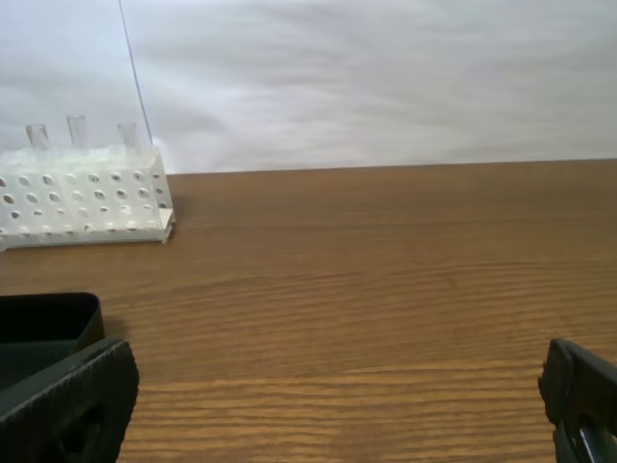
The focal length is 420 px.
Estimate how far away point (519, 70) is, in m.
0.575
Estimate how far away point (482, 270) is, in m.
0.415
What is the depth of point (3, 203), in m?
0.415
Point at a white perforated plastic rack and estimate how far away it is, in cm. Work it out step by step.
Position in the image: (58, 197)
Opposite edges: (65, 147), (69, 244)
Size in pixels = sqrt((69 - 65)^2 + (244 - 147)^2) = 97 px
Real size: about 10.1 cm
Depth = focal length * real size / size in pixels = 420 * 10.1 / 97 = 43.7 cm
